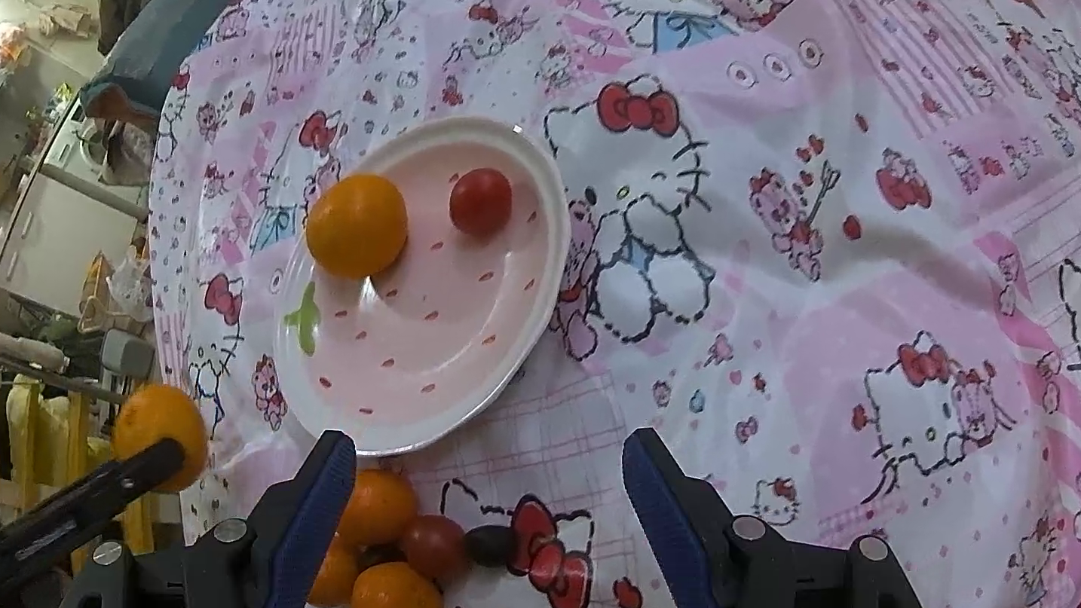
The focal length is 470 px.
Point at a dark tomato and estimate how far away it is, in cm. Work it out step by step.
Position in the image: (479, 202)
Edges: (480, 168), (480, 237)
Size in the image = 237 - 168 = 69 px
Actual size ~ 3.6 cm
Distance from the camera = focal length * actual size / size in the image = 470 * 3.6 / 69 = 24.5 cm
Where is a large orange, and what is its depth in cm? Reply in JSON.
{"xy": [157, 413], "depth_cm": 19.5}
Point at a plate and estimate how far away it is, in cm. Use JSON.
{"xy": [400, 355], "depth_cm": 25.3}
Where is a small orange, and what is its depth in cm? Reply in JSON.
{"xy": [396, 603], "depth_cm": 17.1}
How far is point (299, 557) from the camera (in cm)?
7.6
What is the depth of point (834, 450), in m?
0.127
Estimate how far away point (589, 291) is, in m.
0.196
